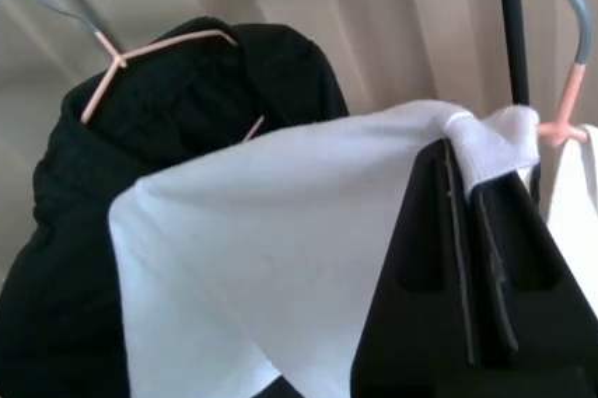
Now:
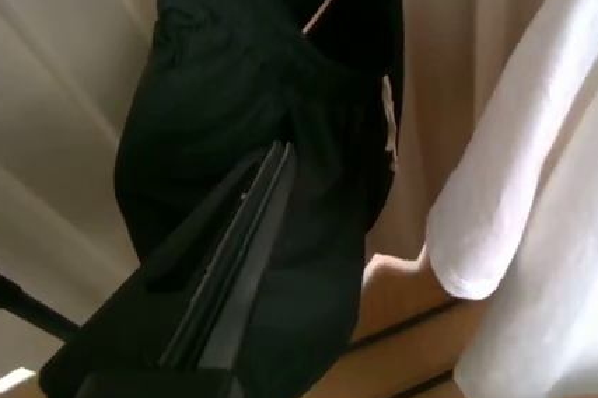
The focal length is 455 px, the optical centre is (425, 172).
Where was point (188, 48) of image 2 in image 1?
[53, 222]
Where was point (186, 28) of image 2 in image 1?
[52, 206]
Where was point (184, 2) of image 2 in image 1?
[49, 184]
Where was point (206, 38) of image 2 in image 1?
[71, 211]
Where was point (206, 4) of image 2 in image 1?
[70, 183]
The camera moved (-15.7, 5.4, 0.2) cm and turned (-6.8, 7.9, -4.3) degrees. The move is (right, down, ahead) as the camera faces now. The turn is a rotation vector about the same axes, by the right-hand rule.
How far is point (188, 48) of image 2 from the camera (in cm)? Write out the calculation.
Same point in image 1: (53, 222)
Lens distortion: small
With the camera's turn undone = (53, 222) rotated by (6.8, -7.9, 4.3) degrees = (-66, 137)
Parallax in x = -66 - 188 = -254 px
Pixels from centre = -66 - 425 = -491 px
Depth = (focal length * move right - pixels from centre * move ahead) / parallax = (455 * (-15.7) - (-491) * 0.2) / (-254) = (-7143.5 - (-98.2)) / (-254) = -7045.3 / (-254) = 27.7 cm
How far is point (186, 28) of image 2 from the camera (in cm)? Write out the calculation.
Same point in image 1: (52, 206)
Lens distortion: too large to triangulate
Depth by eye ~ 27.2 cm
